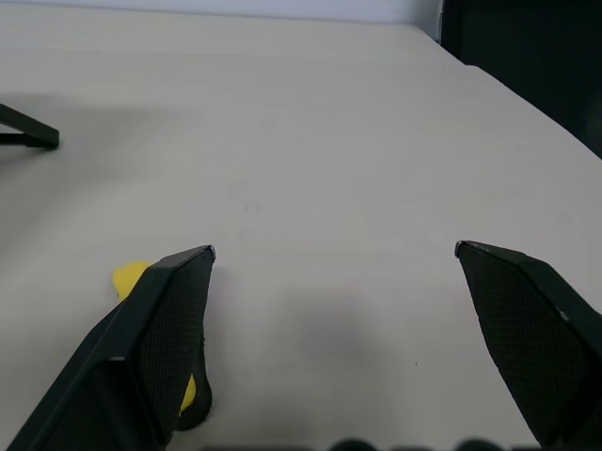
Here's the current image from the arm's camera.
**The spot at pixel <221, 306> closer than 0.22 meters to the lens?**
Yes

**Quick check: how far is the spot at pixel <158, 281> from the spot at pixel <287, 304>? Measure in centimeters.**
9.0 centimeters

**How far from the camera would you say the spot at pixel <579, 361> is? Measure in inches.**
2.4 inches

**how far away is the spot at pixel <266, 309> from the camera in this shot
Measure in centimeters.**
15.5 centimeters

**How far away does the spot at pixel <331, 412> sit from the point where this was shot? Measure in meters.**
0.126 meters

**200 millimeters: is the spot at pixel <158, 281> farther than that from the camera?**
No

